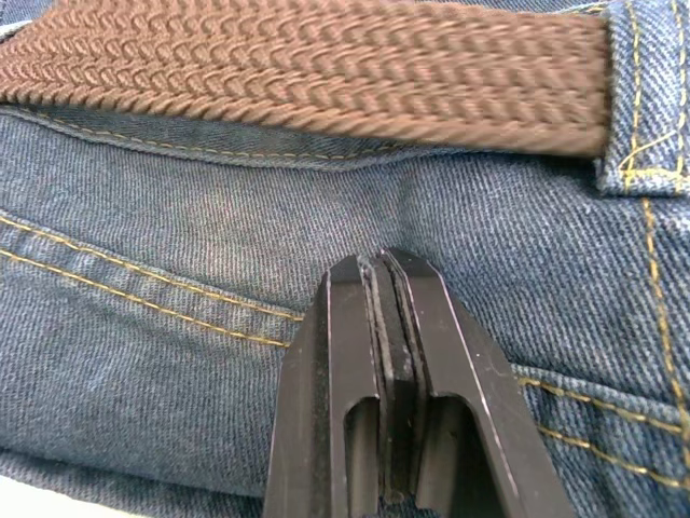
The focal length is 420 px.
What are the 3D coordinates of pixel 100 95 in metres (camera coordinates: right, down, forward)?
(-0.060, -0.038, 0.102)

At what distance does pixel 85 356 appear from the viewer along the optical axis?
0.094 metres

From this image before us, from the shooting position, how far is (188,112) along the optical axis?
9.8cm

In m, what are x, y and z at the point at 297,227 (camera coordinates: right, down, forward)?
(-0.012, -0.006, 0.104)

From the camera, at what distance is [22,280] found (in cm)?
9.9

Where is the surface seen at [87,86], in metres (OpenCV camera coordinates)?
(-0.065, -0.041, 0.104)

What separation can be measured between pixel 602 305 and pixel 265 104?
0.258 feet

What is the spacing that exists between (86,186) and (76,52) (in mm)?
34

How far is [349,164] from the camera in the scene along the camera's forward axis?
103 mm

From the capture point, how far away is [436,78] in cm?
9.0

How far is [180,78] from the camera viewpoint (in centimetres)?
9.9

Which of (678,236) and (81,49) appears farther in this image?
(81,49)

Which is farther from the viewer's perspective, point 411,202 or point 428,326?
point 411,202

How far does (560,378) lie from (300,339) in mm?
47

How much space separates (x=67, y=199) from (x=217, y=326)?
5.9cm

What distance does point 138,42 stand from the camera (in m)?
0.102

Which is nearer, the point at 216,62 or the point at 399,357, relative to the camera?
the point at 399,357

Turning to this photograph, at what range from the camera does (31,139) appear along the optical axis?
0.388 ft

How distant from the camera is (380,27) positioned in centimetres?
9.4

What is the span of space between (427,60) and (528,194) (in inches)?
1.41

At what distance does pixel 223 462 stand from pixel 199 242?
1.99 inches
